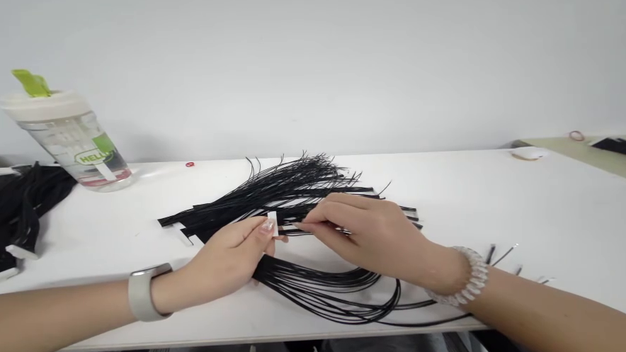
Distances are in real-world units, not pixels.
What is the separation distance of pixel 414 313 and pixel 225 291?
16.6 centimetres

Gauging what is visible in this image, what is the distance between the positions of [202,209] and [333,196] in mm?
197

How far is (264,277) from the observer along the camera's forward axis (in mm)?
189

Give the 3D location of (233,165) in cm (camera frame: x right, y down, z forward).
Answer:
(-16.0, -2.8, 45.5)

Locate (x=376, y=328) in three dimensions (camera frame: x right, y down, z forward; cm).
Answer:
(5.4, 17.0, 18.4)

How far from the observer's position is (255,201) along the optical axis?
0.329 metres

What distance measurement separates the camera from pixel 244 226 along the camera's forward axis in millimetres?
201

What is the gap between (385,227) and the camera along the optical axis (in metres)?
0.170

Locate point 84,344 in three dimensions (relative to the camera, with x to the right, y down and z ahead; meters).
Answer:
(-0.179, 0.177, 0.136)

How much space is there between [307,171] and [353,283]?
10.16 inches

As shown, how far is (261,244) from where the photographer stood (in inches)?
7.55

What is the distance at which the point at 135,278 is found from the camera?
149mm

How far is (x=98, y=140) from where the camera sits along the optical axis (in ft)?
1.029

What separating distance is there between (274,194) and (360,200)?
183mm

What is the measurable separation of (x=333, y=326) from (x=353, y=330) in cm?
1.7

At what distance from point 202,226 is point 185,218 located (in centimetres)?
3.1

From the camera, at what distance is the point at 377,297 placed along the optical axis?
0.214 meters

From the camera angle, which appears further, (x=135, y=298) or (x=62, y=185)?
(x=62, y=185)

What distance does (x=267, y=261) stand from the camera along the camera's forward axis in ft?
0.654
